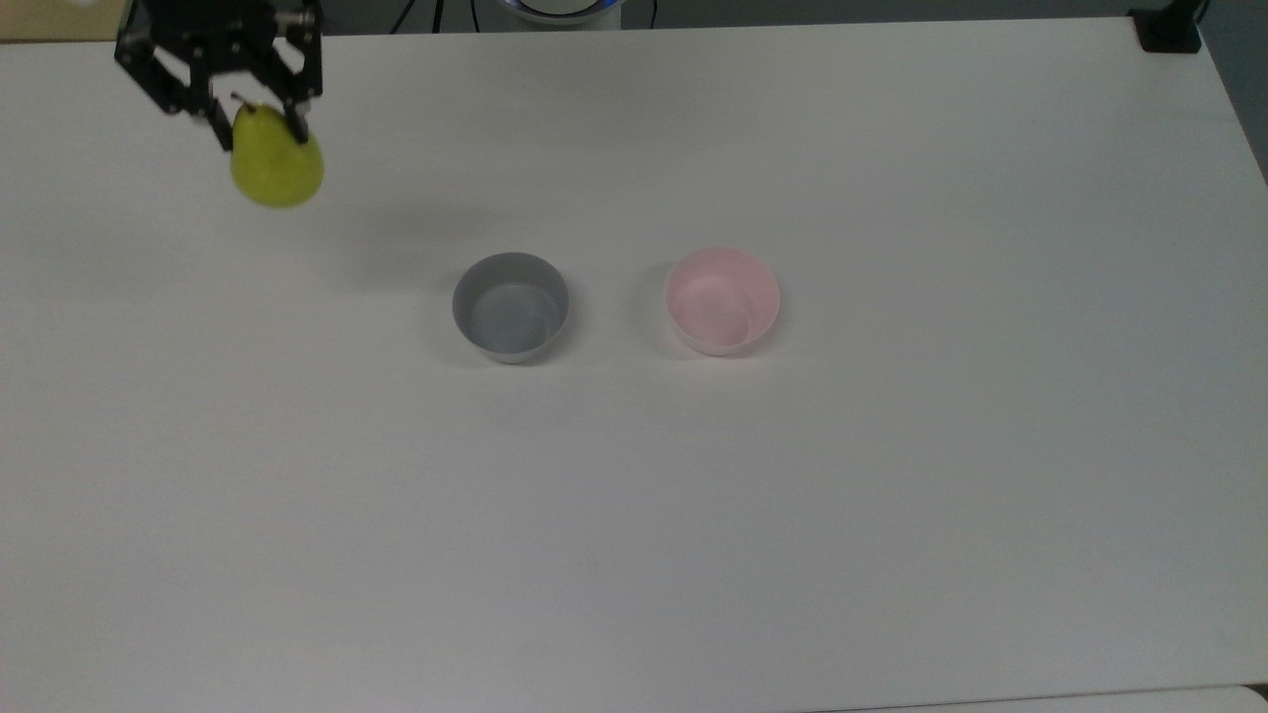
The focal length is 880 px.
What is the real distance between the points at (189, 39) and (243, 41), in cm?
3.4
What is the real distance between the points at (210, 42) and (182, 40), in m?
0.017
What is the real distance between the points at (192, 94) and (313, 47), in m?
0.098
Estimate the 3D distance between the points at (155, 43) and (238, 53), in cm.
5.4
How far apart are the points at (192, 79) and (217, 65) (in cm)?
2.0
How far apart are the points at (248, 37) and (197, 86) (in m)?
0.055
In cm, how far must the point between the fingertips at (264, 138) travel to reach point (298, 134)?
3.2
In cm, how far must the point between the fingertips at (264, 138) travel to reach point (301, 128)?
3.4
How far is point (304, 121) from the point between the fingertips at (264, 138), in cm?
4.1
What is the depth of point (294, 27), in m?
0.612
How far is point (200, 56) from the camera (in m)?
0.602
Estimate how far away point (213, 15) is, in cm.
56.1
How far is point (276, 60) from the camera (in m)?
0.642
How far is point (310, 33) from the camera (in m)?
0.609
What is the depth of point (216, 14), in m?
0.562
